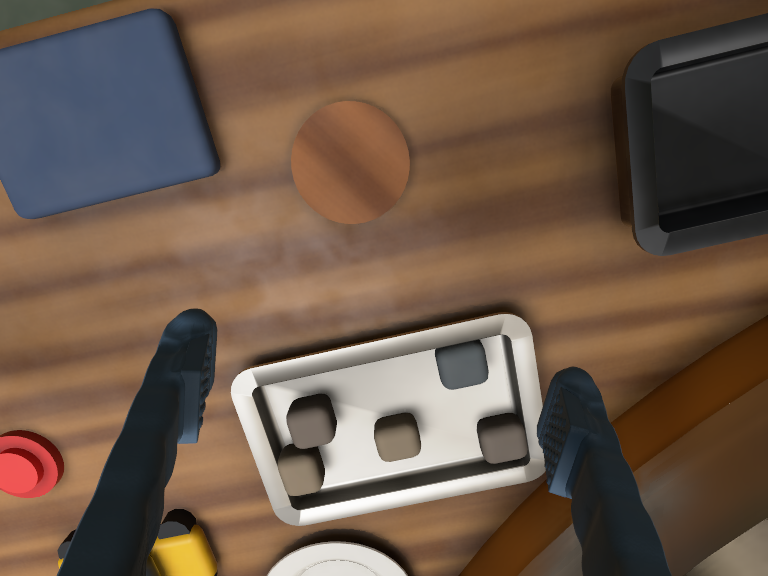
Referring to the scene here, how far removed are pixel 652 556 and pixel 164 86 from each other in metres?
0.316

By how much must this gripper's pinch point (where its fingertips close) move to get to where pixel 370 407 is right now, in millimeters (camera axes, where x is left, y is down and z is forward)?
(10, 62, 185)

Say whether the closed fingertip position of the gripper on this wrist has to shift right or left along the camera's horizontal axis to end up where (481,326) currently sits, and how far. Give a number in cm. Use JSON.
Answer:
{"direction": "right", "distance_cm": 7.0}

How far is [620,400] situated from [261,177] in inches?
12.81

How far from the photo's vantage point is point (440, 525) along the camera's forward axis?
1.298ft

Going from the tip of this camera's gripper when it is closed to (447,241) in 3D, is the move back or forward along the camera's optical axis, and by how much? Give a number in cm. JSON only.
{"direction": "forward", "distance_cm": 15.0}

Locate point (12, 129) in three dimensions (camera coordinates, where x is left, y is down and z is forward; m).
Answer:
(0.231, -0.099, 0.280)

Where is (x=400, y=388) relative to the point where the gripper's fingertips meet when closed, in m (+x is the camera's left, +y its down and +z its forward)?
(-0.013, 0.046, 0.180)

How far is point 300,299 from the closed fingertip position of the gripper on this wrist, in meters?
0.175

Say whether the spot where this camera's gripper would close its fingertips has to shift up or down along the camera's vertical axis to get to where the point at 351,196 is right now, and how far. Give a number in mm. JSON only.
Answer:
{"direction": "up", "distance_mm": 96}

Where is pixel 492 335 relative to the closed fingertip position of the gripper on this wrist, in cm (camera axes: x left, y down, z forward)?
(-7.8, 0.1, 15.0)

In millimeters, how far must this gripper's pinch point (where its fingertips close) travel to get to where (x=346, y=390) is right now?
189

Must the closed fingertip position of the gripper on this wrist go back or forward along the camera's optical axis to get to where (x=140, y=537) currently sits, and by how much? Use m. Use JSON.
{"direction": "back", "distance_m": 0.093}

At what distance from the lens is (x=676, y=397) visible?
338 millimetres

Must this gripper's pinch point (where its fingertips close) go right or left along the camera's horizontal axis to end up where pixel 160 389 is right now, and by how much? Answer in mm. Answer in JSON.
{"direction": "left", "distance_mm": 60}

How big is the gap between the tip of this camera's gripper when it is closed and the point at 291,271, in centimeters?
17.6

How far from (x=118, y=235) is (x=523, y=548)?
39.0 centimetres

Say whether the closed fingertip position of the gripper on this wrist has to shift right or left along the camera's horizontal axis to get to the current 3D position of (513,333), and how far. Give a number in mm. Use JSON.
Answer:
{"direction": "right", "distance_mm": 93}

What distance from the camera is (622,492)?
0.114 m

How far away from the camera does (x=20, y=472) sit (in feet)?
1.180
